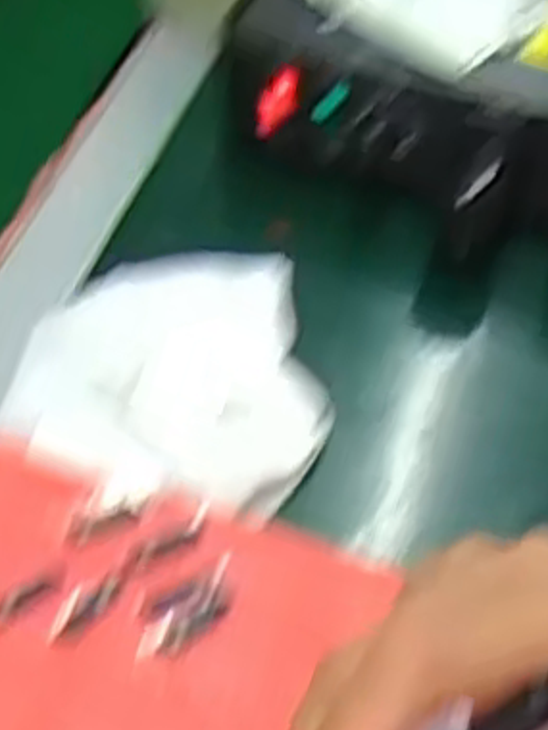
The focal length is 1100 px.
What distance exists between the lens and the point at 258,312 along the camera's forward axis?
1.356 feet

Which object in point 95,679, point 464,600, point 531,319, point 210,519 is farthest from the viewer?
point 531,319

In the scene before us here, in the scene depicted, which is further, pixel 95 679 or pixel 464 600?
pixel 95 679

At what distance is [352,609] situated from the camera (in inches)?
13.21

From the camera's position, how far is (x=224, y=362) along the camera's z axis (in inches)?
15.56

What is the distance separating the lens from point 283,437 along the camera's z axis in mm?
375

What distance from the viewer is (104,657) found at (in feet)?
1.072

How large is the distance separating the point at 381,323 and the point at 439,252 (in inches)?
1.61

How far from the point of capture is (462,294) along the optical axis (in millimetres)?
466

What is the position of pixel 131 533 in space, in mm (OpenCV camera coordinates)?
(-46, 55, 352)

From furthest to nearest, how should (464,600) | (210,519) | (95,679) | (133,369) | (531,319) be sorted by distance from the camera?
(531,319)
(133,369)
(210,519)
(95,679)
(464,600)

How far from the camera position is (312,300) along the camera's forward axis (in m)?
0.458

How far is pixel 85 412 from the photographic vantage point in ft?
1.249

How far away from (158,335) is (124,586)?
0.100 metres

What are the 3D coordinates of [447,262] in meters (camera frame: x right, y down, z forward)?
(0.072, -0.042, 0.473)

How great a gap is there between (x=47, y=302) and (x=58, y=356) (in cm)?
2.7

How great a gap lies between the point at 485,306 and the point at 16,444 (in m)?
0.200

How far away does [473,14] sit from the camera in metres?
0.502

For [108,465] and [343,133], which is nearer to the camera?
[108,465]

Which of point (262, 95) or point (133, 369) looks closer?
point (133, 369)

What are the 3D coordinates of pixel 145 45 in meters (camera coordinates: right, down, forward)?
(-0.058, -0.141, 0.505)

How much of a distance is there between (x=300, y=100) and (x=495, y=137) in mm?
79

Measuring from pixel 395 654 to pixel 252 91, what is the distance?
0.308m
